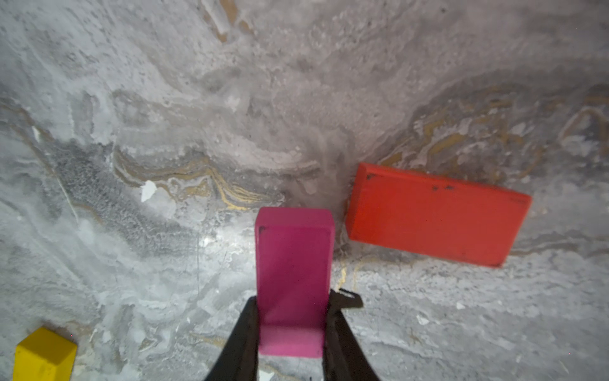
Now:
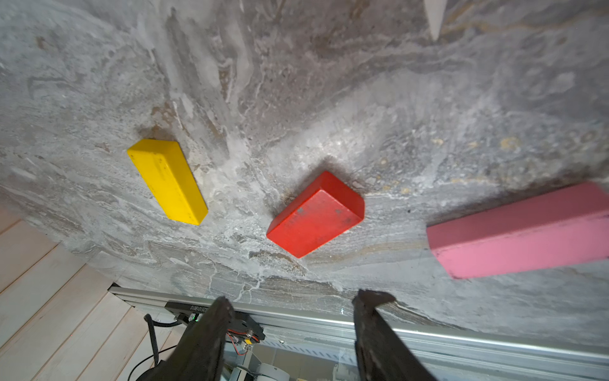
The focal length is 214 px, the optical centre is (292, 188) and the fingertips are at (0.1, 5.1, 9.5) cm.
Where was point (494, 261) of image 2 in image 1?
out of view
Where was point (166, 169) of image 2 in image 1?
[50, 374]
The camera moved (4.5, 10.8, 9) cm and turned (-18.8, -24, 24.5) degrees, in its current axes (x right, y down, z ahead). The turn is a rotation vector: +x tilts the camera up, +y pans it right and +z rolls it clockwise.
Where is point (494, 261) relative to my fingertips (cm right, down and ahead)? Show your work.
Same point in image 1: out of view, so can't triangulate
Depth ≈ 10.1 cm
Right of the camera ≈ 9.6 cm
Down from the camera ≈ 3.2 cm
From the fingertips = (right, down, depth) - fingertips = (9.6, 3.2, 10.1) - (0.1, 5.1, 9.5) = (9.5, -1.9, 0.6) cm
Between the fingers? no
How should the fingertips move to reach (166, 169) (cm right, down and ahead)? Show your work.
Same point in image 1: (50, 374)
Lens distortion: small
With the camera's turn undone = (50, 374) rotated by (18.8, 24, -24.5) degrees = (263, 288)
Shift in y = 288 - 169 = 119 px
Pixels from centre = 288 - 188 = 100 px
Depth = (focal length * move down - pixels from centre * move ahead) / shift = (214 * 10.8 - 100 * 9) / 119 = (2311.2 - 900) / 119 = 1411.2 / 119 = 11.9 cm
Right of the camera = (x - centre x) * depth / focal length = (166 - 292) * 11.9 / 214 = -7.0 cm
Down from the camera = (y - centre y) * depth / focal length = (169 - 188) * 11.9 / 214 = -1.1 cm
From the fingertips = (right, down, depth) - fingertips = (-7.0, -1.1, 11.9) - (0.1, 5.1, 9.5) = (-7.1, -6.2, 2.4) cm
Between the fingers? no
